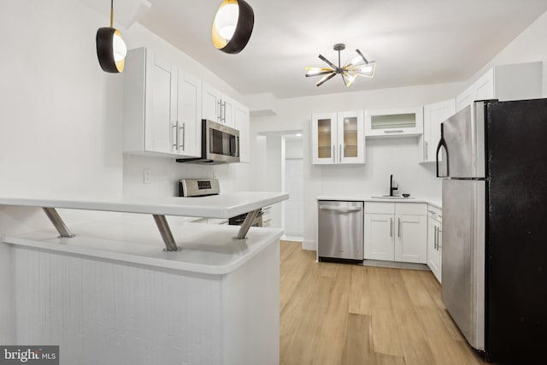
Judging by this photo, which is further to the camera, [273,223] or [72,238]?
[273,223]

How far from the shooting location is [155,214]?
95 cm

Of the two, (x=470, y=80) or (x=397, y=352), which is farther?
(x=470, y=80)

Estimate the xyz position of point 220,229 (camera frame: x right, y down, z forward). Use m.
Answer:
(-0.29, 0.26, 1.47)

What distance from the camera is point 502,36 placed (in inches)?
103

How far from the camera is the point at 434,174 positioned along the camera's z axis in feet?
13.2

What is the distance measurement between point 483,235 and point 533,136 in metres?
0.70

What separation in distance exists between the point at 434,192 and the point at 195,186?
3.45 metres

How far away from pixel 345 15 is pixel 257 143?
119 inches

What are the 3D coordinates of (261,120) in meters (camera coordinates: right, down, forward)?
(-0.23, -1.13, 4.93)

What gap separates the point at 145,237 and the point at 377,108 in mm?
3996

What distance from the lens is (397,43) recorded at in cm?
278

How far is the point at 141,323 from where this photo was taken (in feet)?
3.54

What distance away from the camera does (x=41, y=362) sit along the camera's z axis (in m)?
1.32

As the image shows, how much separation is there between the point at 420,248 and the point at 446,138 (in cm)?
180

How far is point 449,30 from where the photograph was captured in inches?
99.2

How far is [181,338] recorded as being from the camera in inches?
39.8

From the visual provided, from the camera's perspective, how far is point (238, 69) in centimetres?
347

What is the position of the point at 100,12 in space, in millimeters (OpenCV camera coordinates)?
(-1201, -1180, 1863)

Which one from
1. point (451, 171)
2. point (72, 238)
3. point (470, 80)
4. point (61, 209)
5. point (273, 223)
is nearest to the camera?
point (72, 238)

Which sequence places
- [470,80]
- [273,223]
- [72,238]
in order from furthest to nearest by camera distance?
1. [273,223]
2. [470,80]
3. [72,238]

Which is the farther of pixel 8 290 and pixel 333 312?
pixel 333 312

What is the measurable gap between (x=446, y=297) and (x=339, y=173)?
249cm
